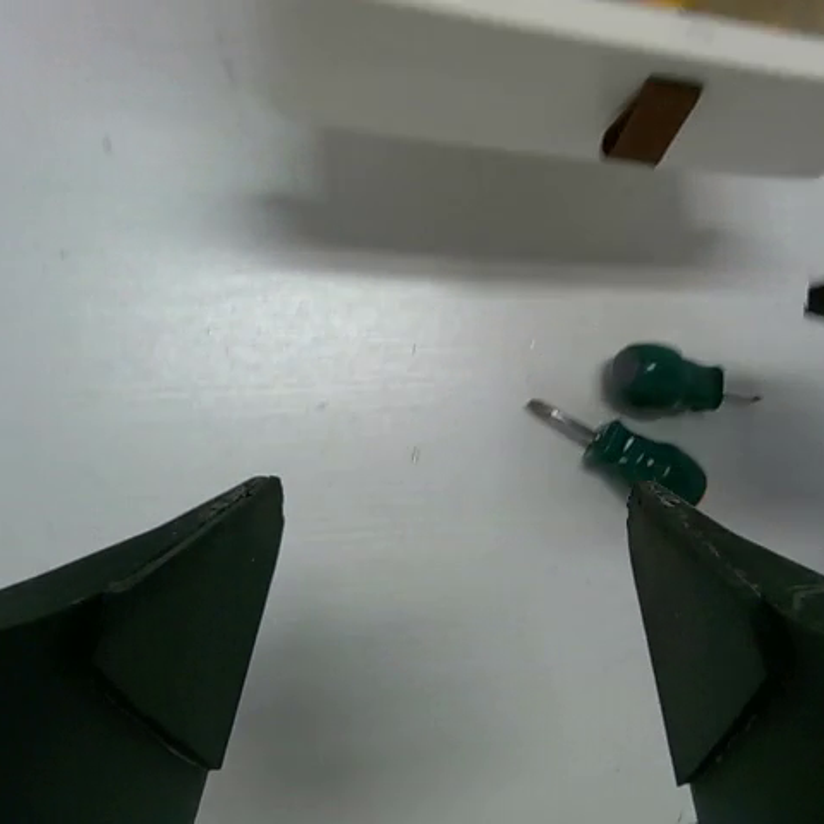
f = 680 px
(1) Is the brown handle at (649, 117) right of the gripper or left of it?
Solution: right
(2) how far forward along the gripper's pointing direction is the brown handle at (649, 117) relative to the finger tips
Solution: 14.3 centimeters
